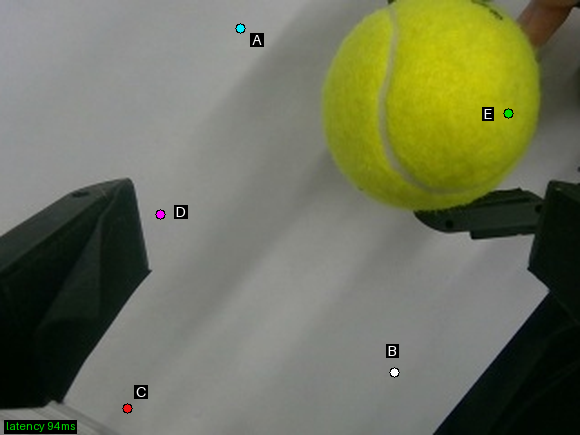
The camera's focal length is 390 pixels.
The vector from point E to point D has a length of 144 millimetres.
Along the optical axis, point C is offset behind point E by 97 millimetres.
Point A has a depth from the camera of 172 millimetres.
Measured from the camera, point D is 181 millimetres away.
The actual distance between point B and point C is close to 133 millimetres.
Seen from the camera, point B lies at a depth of 205 millimetres.
